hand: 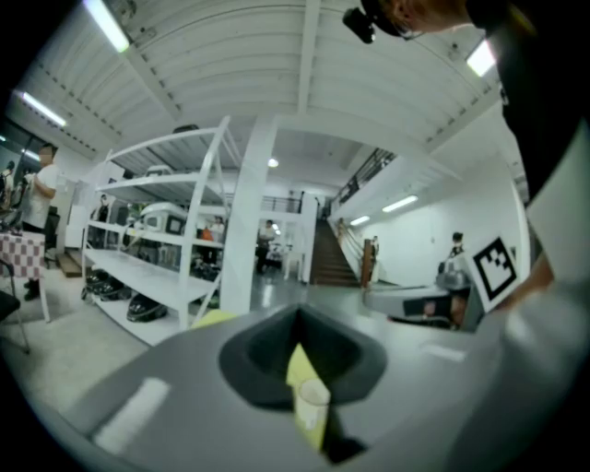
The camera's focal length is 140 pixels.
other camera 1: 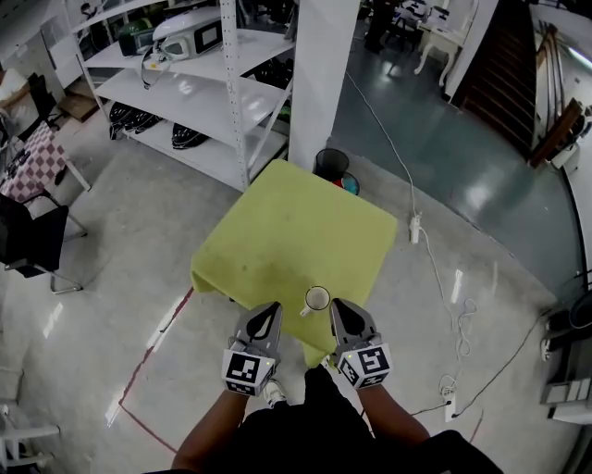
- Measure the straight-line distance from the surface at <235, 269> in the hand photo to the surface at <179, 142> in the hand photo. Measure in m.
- around 1.28m
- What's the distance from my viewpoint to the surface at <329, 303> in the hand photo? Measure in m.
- around 2.00m
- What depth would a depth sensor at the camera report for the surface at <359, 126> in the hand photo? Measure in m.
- around 1.45m
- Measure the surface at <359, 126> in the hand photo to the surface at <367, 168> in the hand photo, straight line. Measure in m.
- around 3.06m
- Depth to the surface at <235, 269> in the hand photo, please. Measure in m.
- around 1.15m
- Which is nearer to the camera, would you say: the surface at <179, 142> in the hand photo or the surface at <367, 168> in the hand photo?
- the surface at <179, 142> in the hand photo
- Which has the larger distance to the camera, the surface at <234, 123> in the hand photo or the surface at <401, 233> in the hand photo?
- the surface at <401, 233> in the hand photo
